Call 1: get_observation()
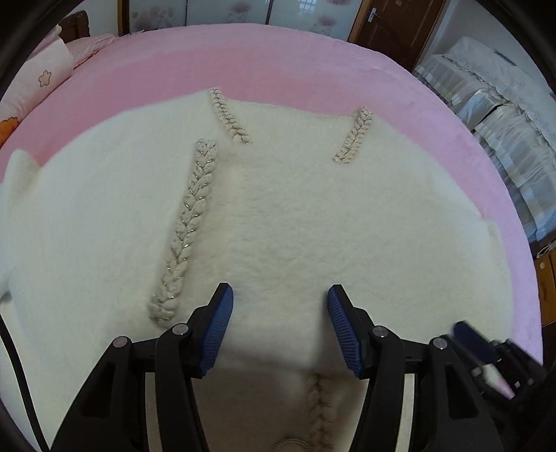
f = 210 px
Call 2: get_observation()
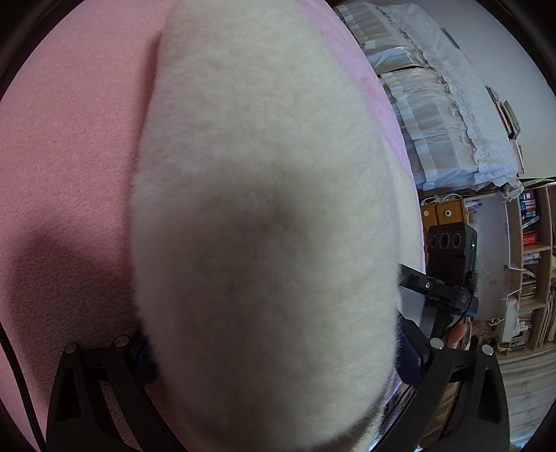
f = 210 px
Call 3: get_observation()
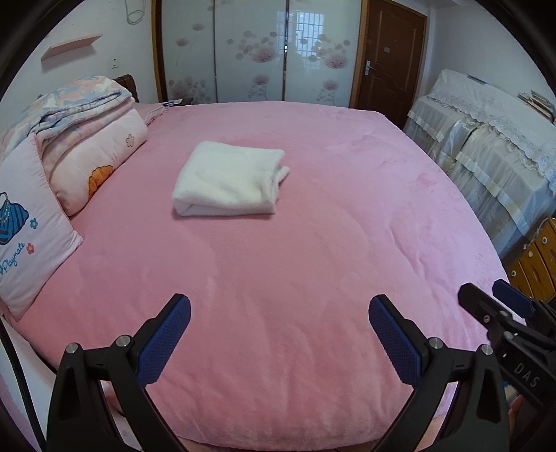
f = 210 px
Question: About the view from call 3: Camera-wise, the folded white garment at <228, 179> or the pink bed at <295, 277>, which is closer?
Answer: The pink bed

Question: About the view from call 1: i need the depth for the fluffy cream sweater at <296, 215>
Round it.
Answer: Around 6 inches

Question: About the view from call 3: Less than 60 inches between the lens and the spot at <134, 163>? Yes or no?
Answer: Yes

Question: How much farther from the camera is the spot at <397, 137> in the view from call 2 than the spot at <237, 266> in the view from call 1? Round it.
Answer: 11 inches

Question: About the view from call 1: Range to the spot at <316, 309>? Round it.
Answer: Around 5 inches

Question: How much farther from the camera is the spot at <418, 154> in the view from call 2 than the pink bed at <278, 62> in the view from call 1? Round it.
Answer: 21 inches

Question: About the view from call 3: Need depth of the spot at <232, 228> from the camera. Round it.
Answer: Around 19 inches

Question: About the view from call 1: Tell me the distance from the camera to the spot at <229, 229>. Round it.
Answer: Around 5 inches

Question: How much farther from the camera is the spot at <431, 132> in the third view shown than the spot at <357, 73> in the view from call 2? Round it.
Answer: 39 inches

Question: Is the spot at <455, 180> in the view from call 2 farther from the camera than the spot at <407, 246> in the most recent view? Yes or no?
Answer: Yes

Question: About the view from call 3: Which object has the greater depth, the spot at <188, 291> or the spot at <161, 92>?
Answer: The spot at <161, 92>

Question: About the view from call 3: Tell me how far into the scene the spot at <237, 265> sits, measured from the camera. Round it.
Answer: Around 16 inches

